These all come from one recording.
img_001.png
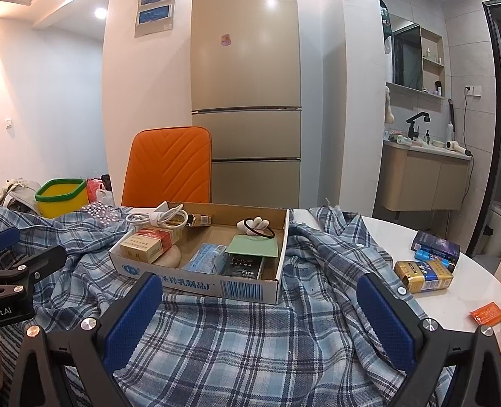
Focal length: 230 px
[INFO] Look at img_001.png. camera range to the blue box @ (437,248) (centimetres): 30
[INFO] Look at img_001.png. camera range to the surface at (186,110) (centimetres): 151
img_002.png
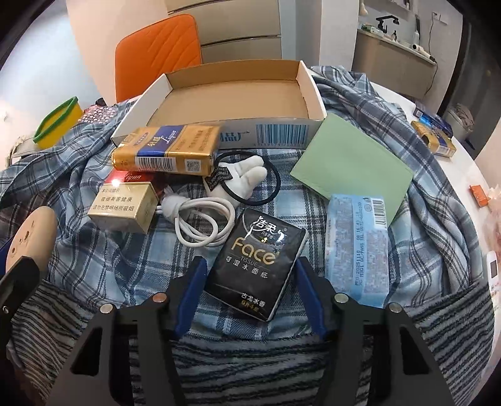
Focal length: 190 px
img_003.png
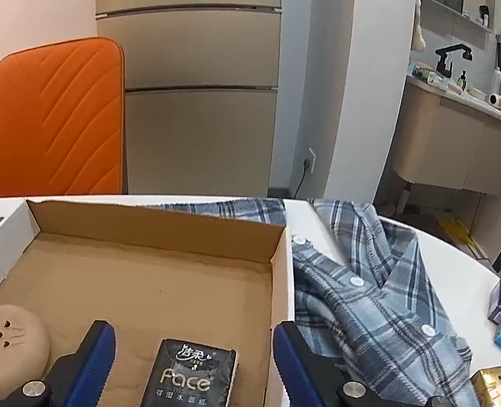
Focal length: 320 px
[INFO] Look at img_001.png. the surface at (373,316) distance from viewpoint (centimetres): 8
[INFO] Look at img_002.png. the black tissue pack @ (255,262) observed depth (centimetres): 11
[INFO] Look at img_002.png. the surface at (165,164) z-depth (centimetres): 13
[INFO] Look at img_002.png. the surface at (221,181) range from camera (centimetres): 14
